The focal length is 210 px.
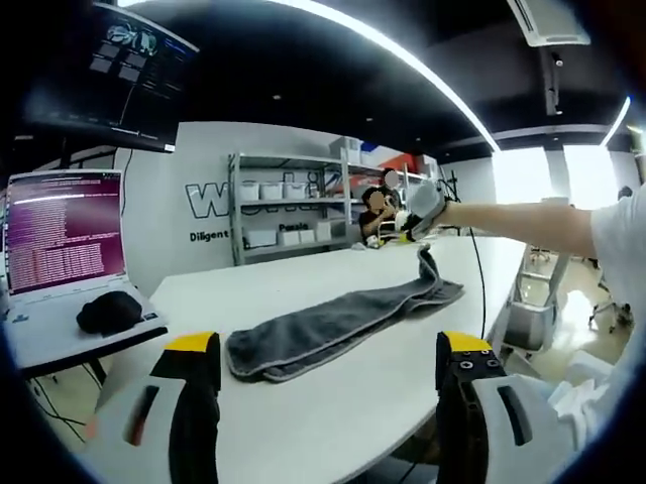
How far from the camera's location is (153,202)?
2009 millimetres

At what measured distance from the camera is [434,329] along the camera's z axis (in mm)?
356

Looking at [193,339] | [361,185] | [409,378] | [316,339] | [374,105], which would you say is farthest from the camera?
[361,185]

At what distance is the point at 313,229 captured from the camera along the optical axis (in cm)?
314.0

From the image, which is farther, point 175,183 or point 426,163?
point 426,163

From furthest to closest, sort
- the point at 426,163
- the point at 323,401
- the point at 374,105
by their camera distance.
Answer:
1. the point at 426,163
2. the point at 374,105
3. the point at 323,401

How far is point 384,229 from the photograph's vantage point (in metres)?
1.733

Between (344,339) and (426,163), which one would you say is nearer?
(344,339)

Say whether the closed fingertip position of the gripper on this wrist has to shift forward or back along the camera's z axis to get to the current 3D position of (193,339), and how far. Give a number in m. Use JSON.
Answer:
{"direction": "back", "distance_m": 0.035}

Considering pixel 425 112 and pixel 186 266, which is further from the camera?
pixel 425 112

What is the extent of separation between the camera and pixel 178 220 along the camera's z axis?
2252 mm

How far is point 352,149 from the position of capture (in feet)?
10.185

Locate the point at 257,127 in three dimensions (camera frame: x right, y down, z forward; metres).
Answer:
(-1.059, -1.748, 2.822)

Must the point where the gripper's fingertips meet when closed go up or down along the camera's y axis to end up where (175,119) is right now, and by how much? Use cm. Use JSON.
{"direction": "up", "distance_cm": 34.9}

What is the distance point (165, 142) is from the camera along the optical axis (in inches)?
13.73

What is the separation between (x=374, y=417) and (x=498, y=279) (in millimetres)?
631

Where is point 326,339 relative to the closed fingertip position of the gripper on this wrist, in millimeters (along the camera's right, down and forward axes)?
(2, 123, 228)

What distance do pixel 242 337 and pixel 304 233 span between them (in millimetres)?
2610

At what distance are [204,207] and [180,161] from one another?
29.24 inches

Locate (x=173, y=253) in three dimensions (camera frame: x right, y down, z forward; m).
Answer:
(-1.972, 0.154, 2.221)

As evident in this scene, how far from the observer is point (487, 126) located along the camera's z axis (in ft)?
11.082

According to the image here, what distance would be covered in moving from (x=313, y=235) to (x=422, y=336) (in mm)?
2719

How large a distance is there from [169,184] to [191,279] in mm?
2089

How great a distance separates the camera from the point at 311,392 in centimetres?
23.1

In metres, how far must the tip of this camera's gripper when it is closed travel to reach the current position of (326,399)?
0.176

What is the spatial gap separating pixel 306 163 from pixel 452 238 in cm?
220.6

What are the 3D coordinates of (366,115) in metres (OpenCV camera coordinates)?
(0.683, -2.160, 3.160)
